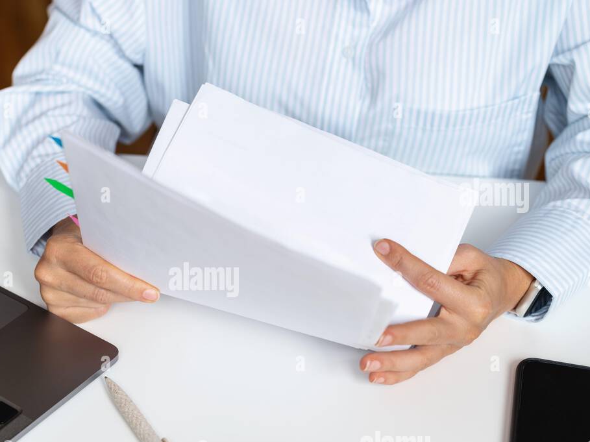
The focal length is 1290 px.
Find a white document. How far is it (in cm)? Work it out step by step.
Location: (266, 219)
Opposite edges: (74, 179), (452, 256)
Span in pixels = sqrt((452 - 74)**2 + (256 - 179)**2) = 386 px
Real span ~ 28.2 cm
Depth = focal length * real span / span in pixels = 1290 * 28.2 / 386 = 94.2 cm
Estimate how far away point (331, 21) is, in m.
1.176
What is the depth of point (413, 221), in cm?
93.9
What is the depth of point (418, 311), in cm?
96.5
